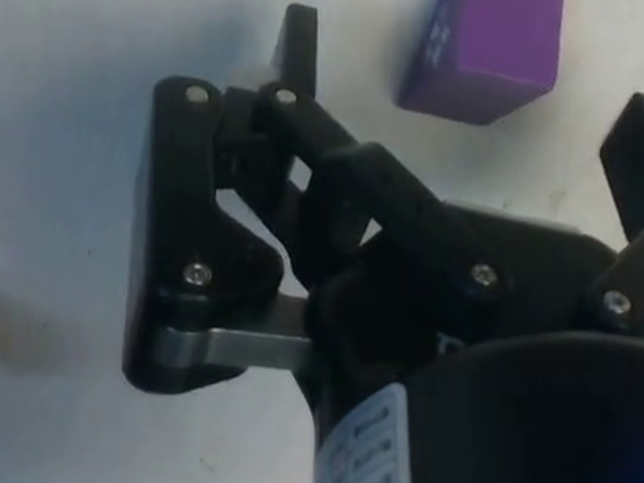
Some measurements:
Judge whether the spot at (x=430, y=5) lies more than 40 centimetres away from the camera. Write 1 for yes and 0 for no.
0
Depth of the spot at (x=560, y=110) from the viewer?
28.4 centimetres
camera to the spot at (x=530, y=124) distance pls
28.6 centimetres
